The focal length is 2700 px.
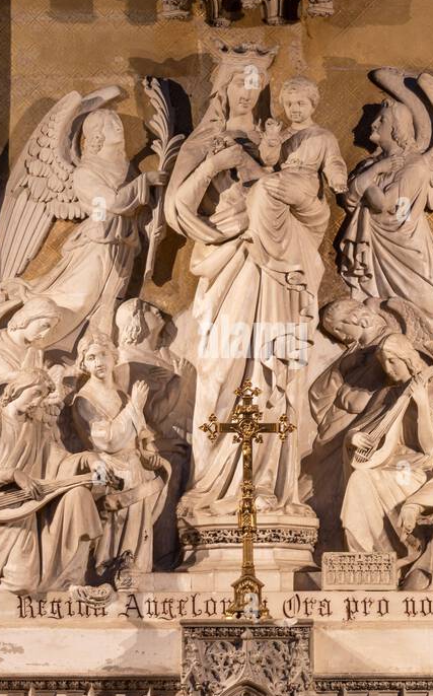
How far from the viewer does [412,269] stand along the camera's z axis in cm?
1532

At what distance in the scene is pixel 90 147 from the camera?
50.9ft

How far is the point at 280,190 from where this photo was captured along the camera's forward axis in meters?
15.0

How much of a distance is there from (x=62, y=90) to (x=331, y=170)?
1753mm

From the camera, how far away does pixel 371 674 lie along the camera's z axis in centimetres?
1412

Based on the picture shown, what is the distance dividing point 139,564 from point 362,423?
4.81 feet

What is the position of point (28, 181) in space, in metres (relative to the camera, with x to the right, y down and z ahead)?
(-1.08, -0.96, 15.61)

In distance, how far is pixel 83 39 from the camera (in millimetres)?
15925

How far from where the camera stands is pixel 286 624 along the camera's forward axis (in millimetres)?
13407

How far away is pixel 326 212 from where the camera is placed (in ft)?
49.8

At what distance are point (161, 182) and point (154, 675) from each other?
2898 millimetres

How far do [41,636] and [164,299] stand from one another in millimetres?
2226

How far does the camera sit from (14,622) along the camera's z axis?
47.7 feet

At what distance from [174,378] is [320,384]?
32.7 inches

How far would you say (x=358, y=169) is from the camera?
1558 cm

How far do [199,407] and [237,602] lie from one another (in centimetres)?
165

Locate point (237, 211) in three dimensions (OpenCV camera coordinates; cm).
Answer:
(12, -76, 1505)

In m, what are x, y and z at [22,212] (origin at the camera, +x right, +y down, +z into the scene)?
(-1.12, -0.78, 15.61)
